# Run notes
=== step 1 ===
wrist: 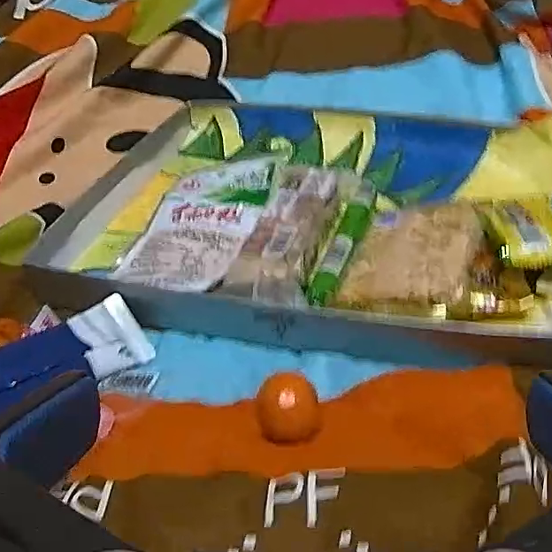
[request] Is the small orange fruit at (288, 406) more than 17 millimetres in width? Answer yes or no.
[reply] Yes.
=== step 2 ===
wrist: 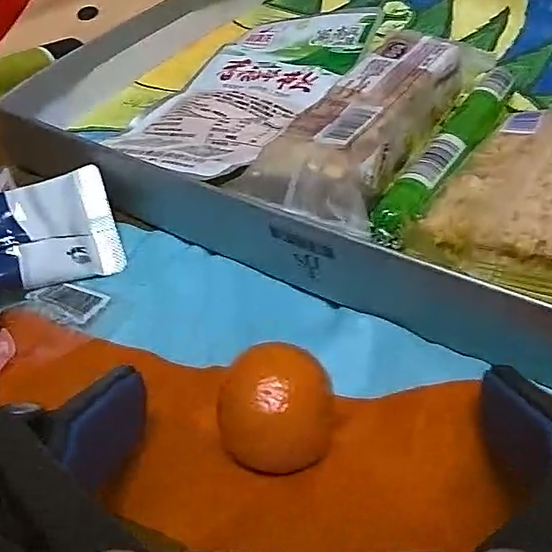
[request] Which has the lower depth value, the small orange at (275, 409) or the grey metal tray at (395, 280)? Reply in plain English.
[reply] The closer one is the small orange.
